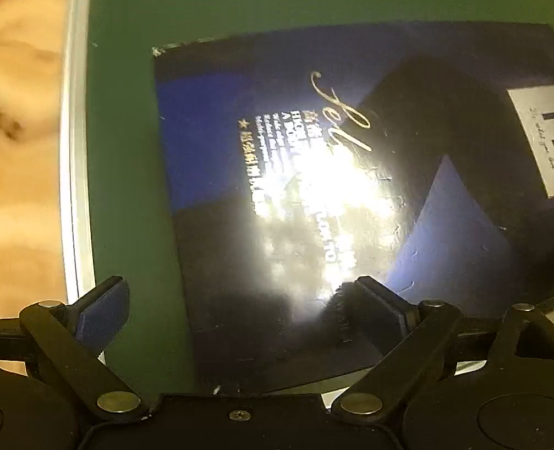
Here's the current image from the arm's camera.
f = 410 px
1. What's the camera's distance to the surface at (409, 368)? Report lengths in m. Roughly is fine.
0.07 meters
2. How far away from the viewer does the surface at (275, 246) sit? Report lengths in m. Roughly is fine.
0.17 meters
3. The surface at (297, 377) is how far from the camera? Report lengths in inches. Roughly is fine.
6 inches
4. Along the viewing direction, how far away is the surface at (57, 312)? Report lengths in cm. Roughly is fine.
10 centimeters
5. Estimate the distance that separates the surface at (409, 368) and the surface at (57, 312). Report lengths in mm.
86 millimeters
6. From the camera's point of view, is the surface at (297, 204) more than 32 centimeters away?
no
